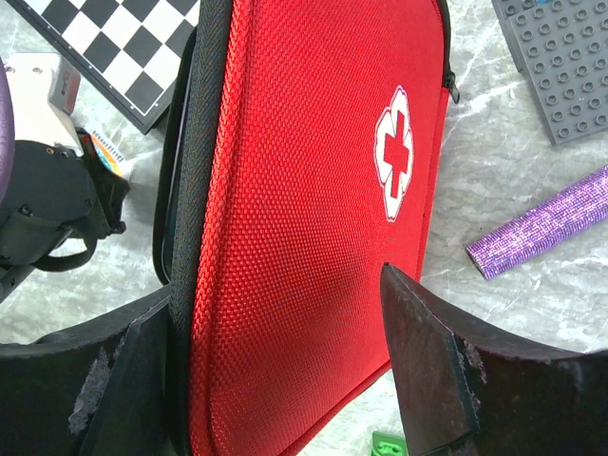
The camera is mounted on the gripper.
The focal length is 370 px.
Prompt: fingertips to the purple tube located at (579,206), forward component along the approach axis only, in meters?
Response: About 0.138m.

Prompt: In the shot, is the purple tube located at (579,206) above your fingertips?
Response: Yes.

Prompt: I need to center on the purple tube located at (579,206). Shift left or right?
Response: Easy: right.

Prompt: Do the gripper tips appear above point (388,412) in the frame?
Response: Yes.

